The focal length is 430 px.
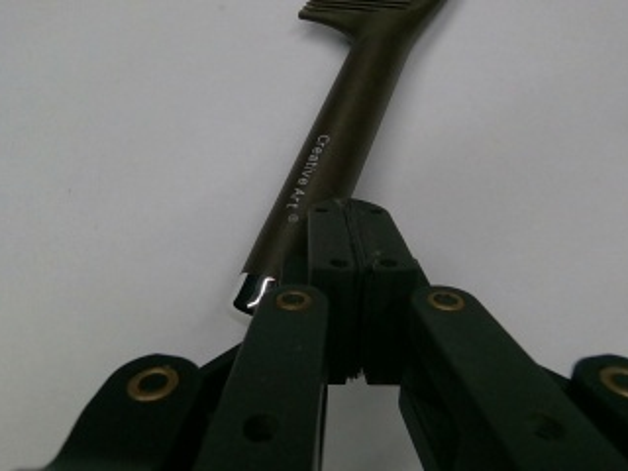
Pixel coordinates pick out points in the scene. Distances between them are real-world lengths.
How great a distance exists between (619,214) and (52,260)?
169mm

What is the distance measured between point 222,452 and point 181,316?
0.079m

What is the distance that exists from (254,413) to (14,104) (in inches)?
6.77

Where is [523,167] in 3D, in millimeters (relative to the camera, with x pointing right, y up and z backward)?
(64, 21, -129)

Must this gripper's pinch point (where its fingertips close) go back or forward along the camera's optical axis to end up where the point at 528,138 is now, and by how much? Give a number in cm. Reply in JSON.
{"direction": "forward", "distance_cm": 2.1}

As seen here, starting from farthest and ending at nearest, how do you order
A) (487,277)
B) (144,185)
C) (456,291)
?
(144,185) → (487,277) → (456,291)

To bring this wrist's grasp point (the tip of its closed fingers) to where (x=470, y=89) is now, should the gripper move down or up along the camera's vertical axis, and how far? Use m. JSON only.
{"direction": "up", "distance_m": 0.052}

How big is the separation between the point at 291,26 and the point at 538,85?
9.3 centimetres

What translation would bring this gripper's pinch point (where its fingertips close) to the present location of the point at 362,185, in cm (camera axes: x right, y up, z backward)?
(0.4, 1.7, -1.8)

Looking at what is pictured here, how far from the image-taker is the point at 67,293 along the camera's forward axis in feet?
0.416

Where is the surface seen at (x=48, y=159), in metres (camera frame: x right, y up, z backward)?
(-0.094, 0.027, -0.149)

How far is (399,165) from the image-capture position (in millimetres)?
134

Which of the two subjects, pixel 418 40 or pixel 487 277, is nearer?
pixel 487 277

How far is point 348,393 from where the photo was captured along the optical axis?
0.351 ft

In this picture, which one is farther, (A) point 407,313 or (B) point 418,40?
(B) point 418,40

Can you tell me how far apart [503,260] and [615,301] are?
2.9 centimetres

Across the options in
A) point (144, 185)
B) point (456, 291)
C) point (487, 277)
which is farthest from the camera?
point (144, 185)

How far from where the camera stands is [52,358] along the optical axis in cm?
11.9

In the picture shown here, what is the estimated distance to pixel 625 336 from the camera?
0.106 m

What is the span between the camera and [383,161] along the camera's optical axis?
5.31 inches

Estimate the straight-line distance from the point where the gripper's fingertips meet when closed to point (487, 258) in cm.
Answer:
3.9

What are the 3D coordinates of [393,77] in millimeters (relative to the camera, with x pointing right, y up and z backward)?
(26, 52, -141)

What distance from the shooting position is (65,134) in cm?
15.4

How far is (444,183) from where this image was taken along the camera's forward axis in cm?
12.9

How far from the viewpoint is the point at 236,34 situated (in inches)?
6.56

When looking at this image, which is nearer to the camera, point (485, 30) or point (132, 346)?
point (132, 346)
